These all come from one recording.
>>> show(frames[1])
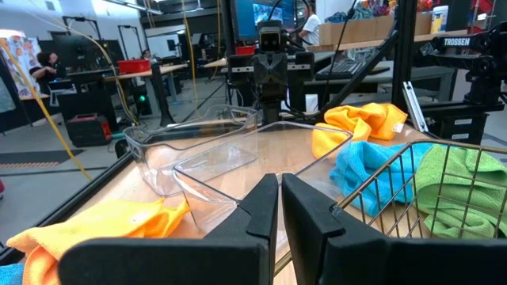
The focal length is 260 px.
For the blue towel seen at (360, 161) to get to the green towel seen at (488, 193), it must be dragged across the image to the right.
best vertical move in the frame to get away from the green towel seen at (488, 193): up
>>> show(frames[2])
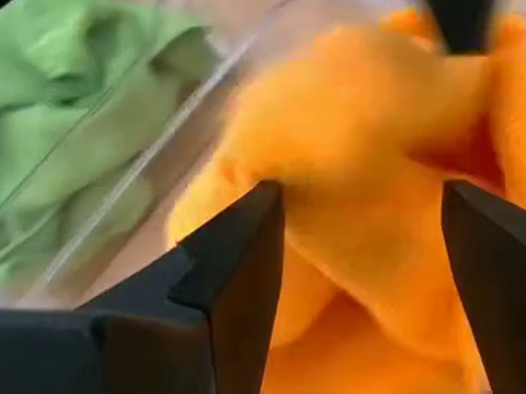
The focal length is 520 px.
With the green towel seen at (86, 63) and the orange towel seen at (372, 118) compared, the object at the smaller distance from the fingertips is the orange towel.
